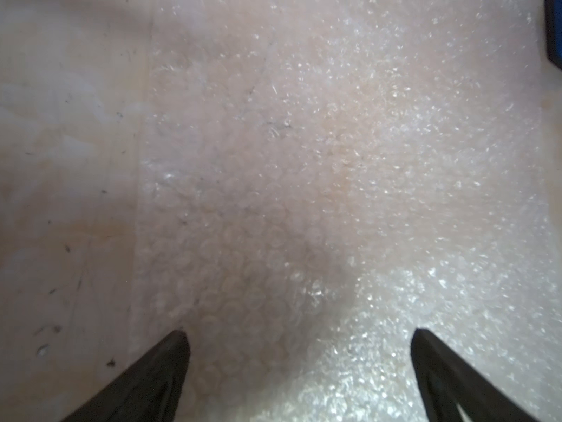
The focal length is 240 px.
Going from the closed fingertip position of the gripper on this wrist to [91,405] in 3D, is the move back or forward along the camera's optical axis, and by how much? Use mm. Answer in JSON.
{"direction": "back", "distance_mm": 32}

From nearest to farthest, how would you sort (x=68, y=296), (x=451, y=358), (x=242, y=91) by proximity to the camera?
1. (x=451, y=358)
2. (x=68, y=296)
3. (x=242, y=91)

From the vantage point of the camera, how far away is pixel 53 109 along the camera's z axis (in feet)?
0.326

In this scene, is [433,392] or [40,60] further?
[40,60]

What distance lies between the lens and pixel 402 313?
13.6 cm

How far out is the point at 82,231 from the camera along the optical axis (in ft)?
0.320

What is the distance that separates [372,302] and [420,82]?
0.486 feet

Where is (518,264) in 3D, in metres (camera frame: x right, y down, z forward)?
(0.190, 0.040, 0.175)

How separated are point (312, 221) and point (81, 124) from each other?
0.107 m

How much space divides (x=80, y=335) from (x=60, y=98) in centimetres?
8.6

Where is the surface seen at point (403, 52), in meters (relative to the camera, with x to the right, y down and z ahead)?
(0.088, -0.106, 0.162)

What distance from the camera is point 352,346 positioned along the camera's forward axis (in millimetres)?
124

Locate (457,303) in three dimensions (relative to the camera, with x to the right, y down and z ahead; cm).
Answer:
(11.8, 5.8, 15.0)

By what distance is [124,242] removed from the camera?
0.331ft

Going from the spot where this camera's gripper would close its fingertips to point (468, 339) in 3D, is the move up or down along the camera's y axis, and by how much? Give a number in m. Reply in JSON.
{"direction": "down", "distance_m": 0.031}

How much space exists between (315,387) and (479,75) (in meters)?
0.253

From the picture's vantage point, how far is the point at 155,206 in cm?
10.6

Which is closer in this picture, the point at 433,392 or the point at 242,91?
the point at 433,392

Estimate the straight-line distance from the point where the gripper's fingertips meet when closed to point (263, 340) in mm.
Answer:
22

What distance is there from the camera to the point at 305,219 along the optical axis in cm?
12.5

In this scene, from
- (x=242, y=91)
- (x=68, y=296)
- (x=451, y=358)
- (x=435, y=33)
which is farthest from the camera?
(x=435, y=33)

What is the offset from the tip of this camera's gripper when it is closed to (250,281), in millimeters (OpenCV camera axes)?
(-21, -18, 18)

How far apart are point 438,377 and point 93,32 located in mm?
183

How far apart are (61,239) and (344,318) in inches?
5.04

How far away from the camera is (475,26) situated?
19.4cm

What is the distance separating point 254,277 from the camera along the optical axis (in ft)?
0.373
